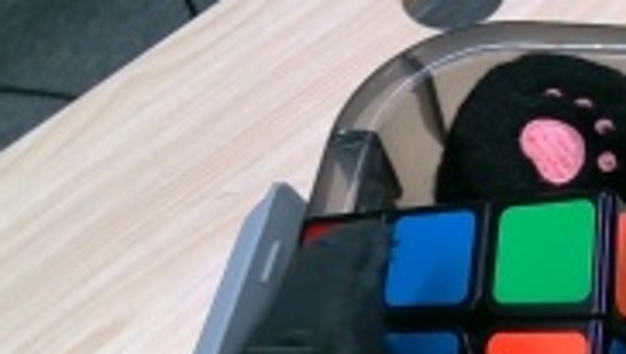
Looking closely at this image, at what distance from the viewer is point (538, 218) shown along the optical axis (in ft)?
0.326

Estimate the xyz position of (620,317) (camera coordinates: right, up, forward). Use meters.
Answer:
(0.039, -0.018, 0.089)

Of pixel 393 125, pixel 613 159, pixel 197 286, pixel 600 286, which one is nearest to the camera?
pixel 600 286

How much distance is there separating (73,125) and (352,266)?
11.86 inches

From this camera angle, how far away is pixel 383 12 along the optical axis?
363 mm

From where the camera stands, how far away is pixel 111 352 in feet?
0.975

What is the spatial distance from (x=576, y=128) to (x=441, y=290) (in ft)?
0.167

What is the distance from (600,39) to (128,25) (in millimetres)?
1326

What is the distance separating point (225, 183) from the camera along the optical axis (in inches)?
12.95

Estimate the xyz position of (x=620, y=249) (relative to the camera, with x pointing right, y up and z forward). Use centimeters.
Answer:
(4.0, -0.9, 9.3)

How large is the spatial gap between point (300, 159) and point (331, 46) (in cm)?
6.4

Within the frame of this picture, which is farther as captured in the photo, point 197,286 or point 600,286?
point 197,286

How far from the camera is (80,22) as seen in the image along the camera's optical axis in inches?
56.75

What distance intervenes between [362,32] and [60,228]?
0.514ft

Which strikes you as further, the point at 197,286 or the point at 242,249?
the point at 197,286

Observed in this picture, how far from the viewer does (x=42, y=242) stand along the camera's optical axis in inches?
13.27

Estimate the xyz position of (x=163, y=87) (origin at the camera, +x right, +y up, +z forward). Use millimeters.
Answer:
(-66, 40, 370)

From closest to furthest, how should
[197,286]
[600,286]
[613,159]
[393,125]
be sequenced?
[600,286]
[613,159]
[393,125]
[197,286]

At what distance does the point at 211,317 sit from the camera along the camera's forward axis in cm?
16.6

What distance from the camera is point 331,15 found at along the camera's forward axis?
0.370 meters

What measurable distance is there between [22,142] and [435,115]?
25.9 cm

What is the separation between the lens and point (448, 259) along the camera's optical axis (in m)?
0.107
